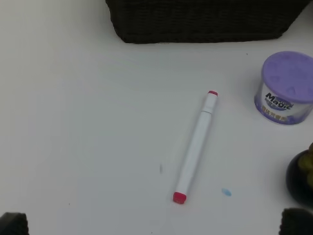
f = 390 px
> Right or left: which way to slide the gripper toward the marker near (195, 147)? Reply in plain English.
Relative to the gripper, the marker near (195, 147) is on the right.
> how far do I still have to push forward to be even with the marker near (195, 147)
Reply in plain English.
Moving straight along its axis, the tool tip reaches the level of the marker near (195, 147) after 38.9 cm.
